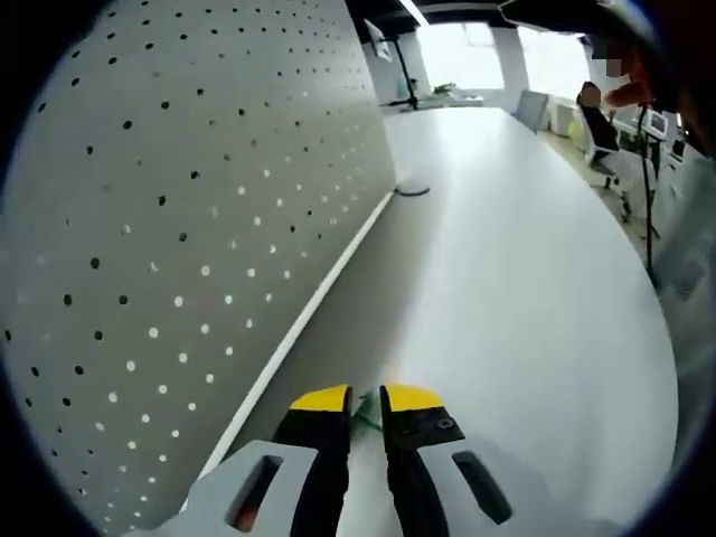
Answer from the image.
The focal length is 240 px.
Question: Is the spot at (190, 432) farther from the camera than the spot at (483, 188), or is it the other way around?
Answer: the spot at (483, 188)

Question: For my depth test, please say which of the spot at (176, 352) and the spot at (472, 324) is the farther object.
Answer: the spot at (472, 324)

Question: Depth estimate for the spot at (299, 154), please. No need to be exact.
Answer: approx. 178 mm

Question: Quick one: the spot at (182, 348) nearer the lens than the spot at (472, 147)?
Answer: yes

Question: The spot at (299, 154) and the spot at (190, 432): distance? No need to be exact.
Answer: approx. 231 mm

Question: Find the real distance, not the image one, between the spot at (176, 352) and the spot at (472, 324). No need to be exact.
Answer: approx. 202 mm

